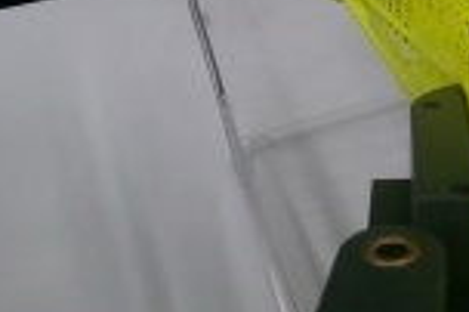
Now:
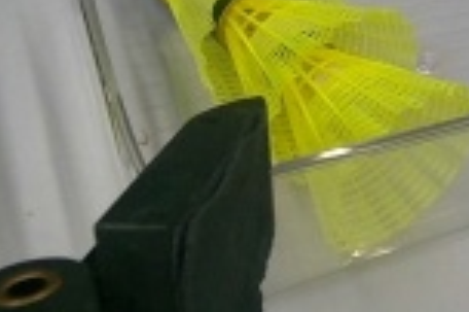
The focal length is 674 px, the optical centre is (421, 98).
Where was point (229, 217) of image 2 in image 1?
on the gripper
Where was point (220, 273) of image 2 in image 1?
on the gripper
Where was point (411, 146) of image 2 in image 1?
out of view
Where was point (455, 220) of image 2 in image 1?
out of view
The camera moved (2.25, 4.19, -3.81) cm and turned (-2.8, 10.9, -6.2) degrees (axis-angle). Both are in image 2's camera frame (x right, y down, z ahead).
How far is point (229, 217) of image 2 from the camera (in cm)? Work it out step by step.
In image 1: it moves with the camera, so can't triangulate
Depth ≈ 7.5 cm
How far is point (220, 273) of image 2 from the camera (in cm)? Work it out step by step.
In image 1: it moves with the camera, so can't triangulate
Depth ≈ 7.3 cm
